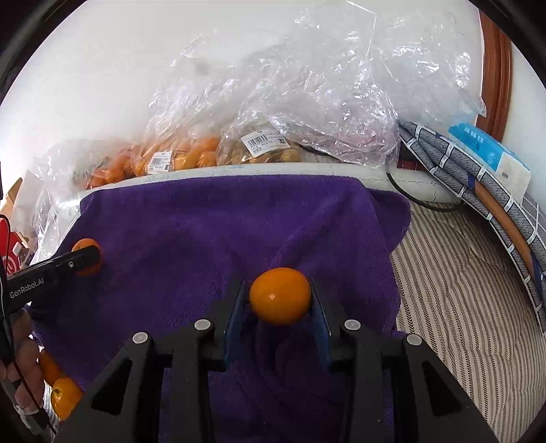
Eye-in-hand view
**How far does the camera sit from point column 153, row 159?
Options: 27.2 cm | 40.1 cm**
27.2 cm

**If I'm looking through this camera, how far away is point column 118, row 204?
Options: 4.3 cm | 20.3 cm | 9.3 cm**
20.3 cm

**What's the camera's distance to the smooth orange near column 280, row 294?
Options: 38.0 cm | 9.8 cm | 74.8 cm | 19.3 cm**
9.8 cm

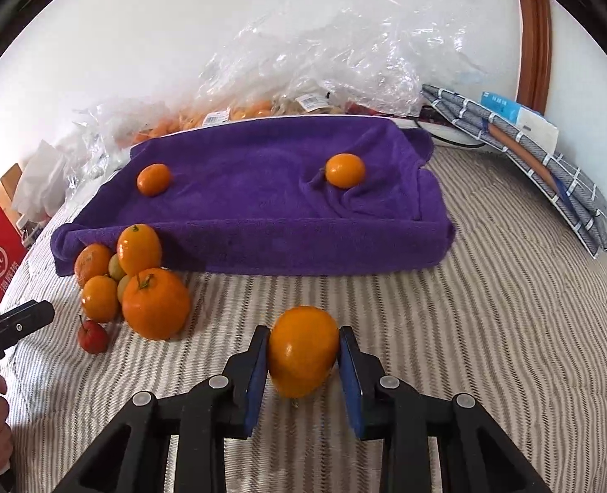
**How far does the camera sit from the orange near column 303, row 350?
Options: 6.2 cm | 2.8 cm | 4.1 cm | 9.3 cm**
9.3 cm

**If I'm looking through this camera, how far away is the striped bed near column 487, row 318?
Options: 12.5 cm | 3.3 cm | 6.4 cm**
12.5 cm

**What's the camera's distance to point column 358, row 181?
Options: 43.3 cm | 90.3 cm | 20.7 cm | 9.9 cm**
20.7 cm

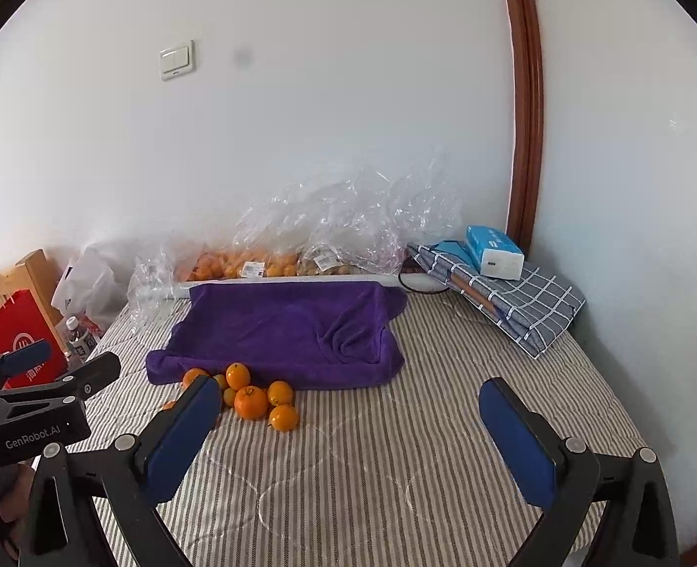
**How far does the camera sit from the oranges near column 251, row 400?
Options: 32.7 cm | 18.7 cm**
32.7 cm

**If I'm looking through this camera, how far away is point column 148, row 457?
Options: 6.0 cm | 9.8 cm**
6.0 cm

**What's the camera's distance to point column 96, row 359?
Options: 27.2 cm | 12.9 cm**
12.9 cm

